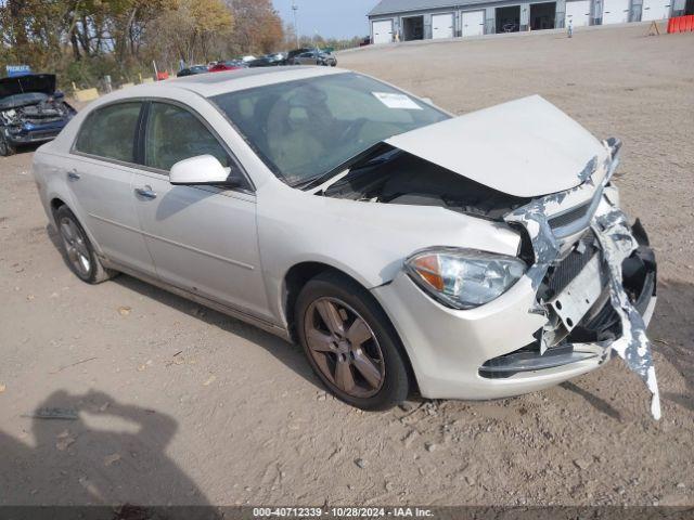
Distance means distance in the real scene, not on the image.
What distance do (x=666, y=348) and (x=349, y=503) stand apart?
2.01m

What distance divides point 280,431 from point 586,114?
9.56 meters

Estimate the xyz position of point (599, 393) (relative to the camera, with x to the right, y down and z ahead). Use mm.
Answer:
(1299, 690, 2912)

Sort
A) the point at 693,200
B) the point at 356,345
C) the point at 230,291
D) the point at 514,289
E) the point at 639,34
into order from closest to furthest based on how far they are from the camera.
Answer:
the point at 514,289, the point at 356,345, the point at 230,291, the point at 693,200, the point at 639,34

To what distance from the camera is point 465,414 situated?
9.52 ft

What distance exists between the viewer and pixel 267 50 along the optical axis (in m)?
71.5

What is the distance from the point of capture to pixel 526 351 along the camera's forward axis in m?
2.49

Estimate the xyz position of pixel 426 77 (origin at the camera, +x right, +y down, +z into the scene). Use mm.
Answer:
(3081, -7064, 21859)

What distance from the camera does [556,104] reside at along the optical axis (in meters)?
11.8

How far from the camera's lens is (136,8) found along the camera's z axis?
39469 mm

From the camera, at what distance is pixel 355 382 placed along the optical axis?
2.99 metres

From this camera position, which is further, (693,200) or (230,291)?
(693,200)

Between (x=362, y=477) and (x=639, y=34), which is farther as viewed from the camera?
(x=639, y=34)

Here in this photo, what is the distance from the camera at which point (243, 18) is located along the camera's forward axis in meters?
64.4

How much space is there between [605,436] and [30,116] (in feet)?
44.5

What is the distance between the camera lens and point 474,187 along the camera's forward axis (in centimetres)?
299

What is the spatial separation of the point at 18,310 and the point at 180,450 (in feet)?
8.87

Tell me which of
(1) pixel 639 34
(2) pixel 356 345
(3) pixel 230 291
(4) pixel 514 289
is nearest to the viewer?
(4) pixel 514 289

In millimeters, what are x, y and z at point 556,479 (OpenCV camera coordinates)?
(908, 950, 2445)

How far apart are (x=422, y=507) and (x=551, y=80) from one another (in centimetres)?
1636

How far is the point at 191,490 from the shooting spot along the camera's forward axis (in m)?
2.65

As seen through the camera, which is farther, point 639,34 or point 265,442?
point 639,34

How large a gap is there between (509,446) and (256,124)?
2244mm
